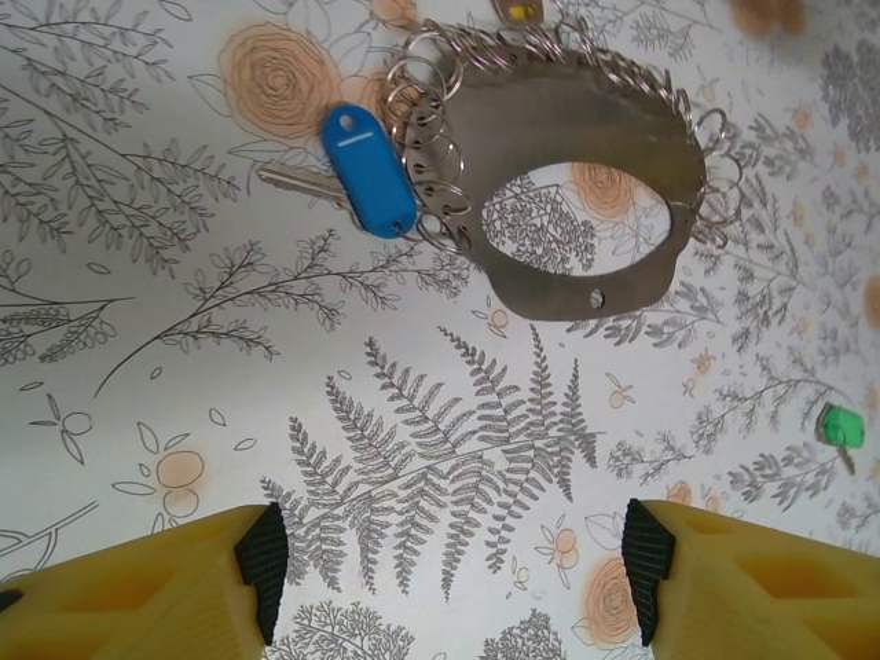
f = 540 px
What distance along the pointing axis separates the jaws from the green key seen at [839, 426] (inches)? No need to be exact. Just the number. 8
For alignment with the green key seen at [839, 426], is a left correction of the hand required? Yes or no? No.
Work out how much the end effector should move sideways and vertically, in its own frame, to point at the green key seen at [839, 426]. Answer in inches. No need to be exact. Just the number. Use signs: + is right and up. [9, -5]
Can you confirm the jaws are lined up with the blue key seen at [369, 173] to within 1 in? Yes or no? No.
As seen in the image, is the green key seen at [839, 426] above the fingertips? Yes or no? Yes.
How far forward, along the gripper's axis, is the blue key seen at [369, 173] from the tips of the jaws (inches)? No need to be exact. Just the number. 5
